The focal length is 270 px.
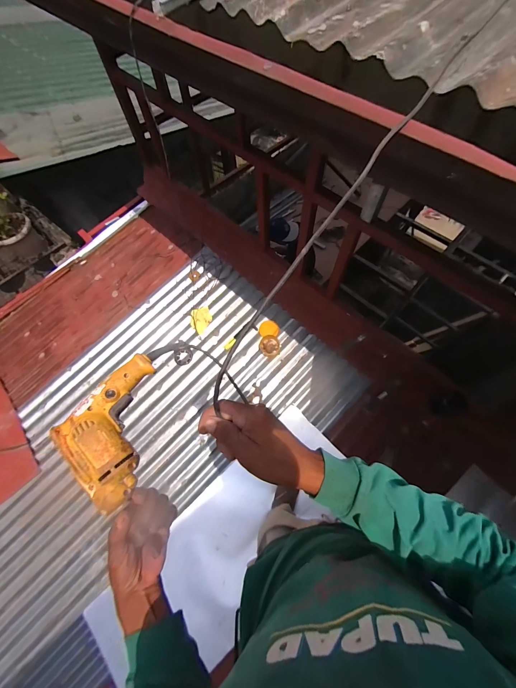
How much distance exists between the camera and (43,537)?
1.52m

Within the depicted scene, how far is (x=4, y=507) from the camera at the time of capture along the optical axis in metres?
1.64

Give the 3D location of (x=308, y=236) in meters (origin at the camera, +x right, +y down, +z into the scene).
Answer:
(0.251, -0.536, 1.363)

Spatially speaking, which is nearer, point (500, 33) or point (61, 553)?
point (500, 33)

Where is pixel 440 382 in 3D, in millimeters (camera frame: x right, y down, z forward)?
(948, 198, 1412)

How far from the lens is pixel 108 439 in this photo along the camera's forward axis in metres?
0.40

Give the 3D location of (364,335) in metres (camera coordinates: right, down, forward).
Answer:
(0.614, -0.046, 1.566)

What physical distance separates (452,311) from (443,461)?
4.471 ft

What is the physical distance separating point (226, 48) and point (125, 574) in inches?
36.10

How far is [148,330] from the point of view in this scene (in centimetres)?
185.1

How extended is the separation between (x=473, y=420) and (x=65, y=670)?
231.2cm

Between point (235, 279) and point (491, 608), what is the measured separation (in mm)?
1830

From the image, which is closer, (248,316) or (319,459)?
(319,459)

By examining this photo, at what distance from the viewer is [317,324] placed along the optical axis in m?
1.62

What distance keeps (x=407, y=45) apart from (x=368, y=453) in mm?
1429

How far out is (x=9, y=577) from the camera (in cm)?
148.2

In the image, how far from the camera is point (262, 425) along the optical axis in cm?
30.0

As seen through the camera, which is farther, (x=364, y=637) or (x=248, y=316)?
(x=248, y=316)

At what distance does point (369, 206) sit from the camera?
0.98 m

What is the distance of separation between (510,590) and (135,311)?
2.04 m

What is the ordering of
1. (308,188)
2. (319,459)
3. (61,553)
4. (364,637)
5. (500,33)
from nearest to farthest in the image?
1. (364,637)
2. (319,459)
3. (500,33)
4. (308,188)
5. (61,553)

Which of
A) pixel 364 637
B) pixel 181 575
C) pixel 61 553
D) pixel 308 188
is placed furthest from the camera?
pixel 61 553

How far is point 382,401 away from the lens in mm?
1426
